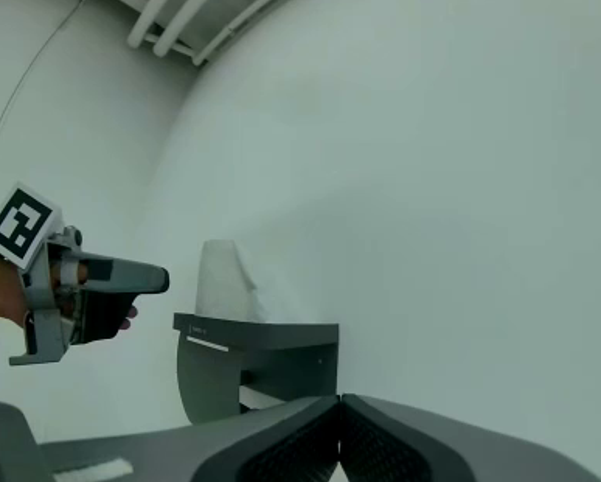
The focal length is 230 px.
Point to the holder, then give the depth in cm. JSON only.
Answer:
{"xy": [261, 356], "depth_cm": 32.4}

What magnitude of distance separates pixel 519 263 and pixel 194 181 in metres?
0.790

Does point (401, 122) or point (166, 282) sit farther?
point (401, 122)

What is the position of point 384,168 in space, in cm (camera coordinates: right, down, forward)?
(10.2, -9.3, 28.2)

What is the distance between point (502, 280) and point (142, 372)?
0.984 meters

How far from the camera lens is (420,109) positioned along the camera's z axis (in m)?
0.273

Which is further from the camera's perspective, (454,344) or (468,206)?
(468,206)

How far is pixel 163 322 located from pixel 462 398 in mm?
712

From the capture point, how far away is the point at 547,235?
14.1cm

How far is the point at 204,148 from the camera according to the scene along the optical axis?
0.765 metres

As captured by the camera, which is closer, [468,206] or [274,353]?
[468,206]

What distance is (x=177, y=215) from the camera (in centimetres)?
73.8

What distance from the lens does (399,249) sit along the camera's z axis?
0.238 metres

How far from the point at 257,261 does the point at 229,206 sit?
0.183 metres

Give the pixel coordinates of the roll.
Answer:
(222, 280)

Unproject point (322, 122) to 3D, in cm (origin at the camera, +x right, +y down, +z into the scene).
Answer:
(3.2, -20.4, 39.3)

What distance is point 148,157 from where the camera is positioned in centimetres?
135.8

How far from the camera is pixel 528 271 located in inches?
5.75

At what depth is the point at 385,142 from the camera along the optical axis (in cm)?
29.3
